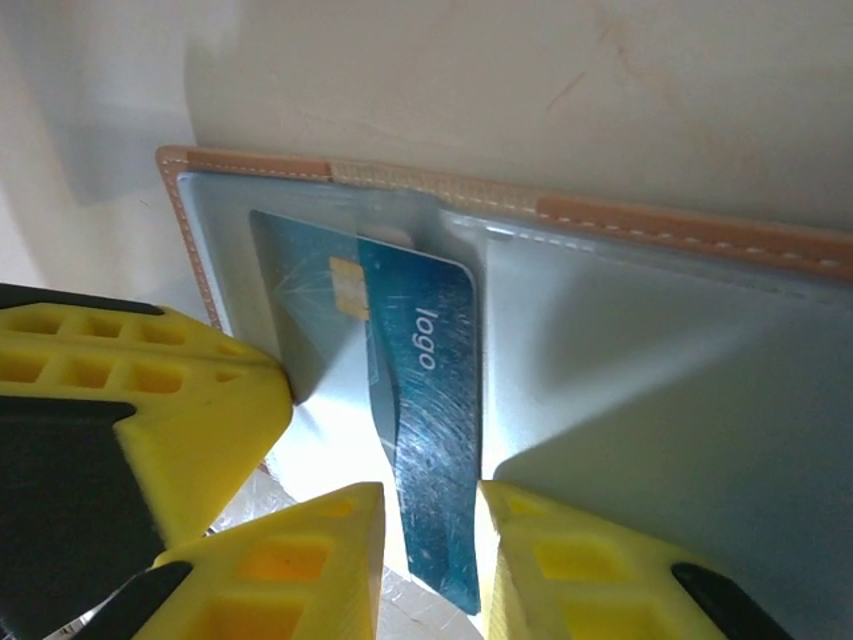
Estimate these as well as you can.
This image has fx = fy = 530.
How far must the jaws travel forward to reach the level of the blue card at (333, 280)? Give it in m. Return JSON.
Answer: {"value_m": 0.022}
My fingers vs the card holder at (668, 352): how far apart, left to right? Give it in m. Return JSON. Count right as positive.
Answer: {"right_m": 0.029}
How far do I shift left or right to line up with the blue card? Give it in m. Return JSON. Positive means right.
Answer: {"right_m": -0.019}
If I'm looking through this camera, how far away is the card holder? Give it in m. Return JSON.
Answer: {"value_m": 0.065}
